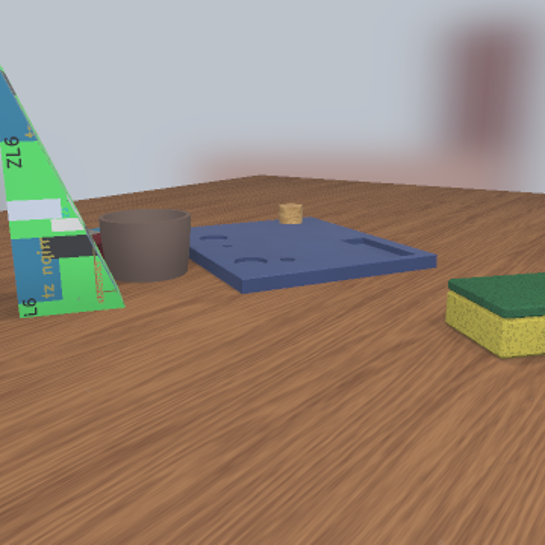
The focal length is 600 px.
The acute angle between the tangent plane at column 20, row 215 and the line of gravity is 0°.
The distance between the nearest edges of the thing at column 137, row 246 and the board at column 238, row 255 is 1.2cm.
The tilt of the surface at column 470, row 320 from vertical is 0°.
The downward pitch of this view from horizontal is 15°.
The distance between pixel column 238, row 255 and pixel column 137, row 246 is 8.8cm.
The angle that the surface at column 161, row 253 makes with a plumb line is 6°.
